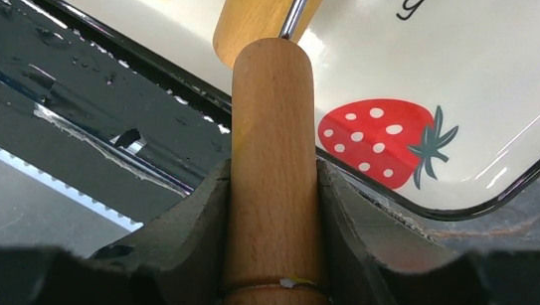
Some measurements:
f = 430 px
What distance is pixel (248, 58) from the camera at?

151mm

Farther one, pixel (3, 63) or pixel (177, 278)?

pixel (3, 63)

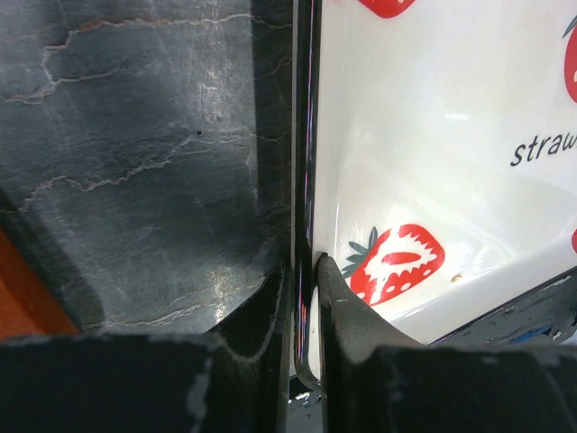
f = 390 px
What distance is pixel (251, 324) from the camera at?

85mm

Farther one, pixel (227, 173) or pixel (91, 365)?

pixel (227, 173)

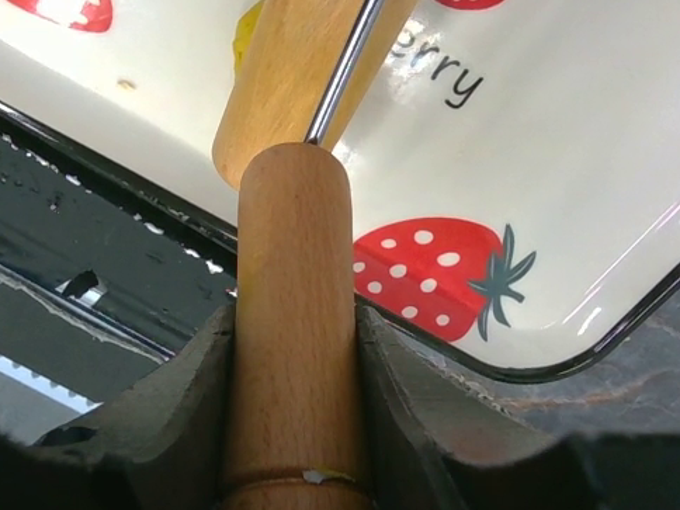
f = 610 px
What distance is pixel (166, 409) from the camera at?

83mm

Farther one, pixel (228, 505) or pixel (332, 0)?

pixel (332, 0)

